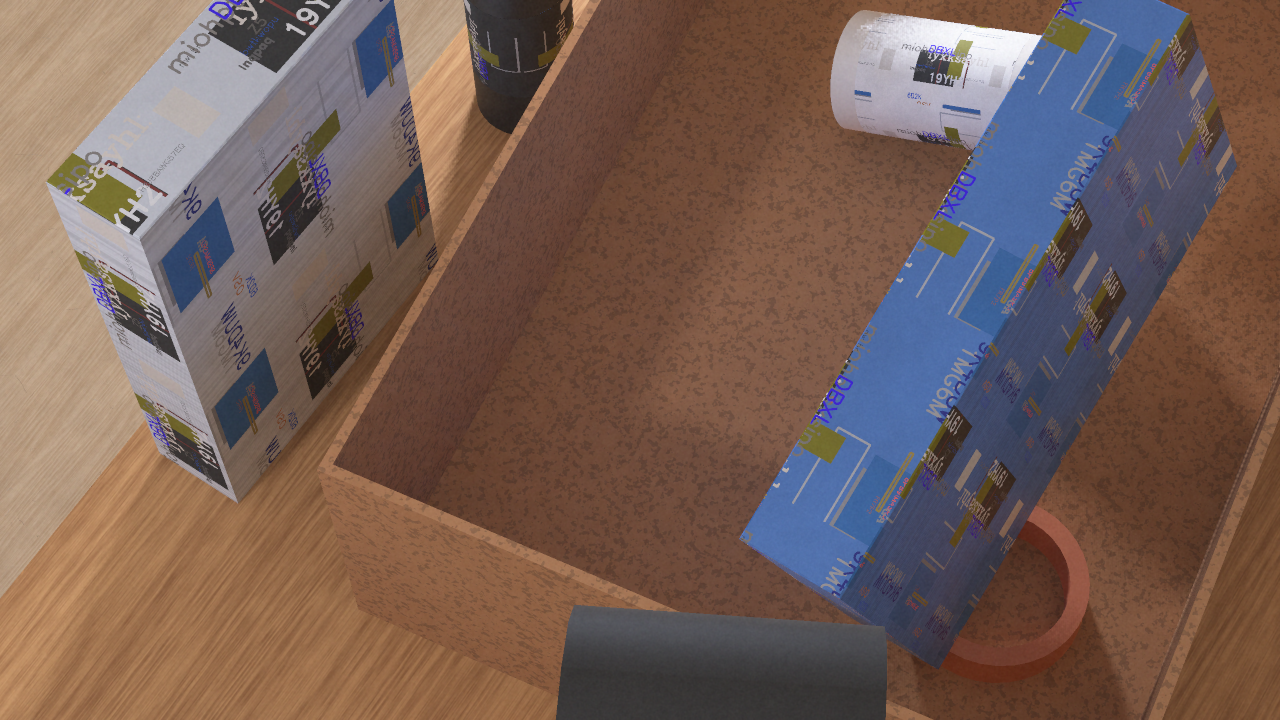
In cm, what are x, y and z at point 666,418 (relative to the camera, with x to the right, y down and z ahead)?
(1.4, 3.2, 137.8)

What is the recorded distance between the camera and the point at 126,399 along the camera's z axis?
2.323m

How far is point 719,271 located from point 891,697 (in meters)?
0.269

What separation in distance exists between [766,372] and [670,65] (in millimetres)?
212

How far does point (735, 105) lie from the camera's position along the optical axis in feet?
4.835

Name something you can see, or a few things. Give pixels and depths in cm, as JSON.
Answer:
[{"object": "box", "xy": [252, 222], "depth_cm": 120.3}]

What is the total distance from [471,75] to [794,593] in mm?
380

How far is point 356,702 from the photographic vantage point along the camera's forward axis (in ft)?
4.285

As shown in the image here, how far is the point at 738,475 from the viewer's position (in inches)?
53.57

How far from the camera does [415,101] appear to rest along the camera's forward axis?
4.864ft

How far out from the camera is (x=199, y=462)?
1.342 m

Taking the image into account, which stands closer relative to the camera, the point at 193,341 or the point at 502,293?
the point at 193,341

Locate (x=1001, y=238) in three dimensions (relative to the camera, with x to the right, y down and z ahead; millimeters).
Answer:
(160, -54, 1119)

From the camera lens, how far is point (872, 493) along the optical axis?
110.7cm

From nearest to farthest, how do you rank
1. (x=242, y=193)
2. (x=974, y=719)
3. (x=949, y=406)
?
(x=949, y=406) → (x=242, y=193) → (x=974, y=719)

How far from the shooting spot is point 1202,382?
138.3 centimetres

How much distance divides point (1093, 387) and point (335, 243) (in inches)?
15.50

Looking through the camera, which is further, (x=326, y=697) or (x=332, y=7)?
(x=326, y=697)
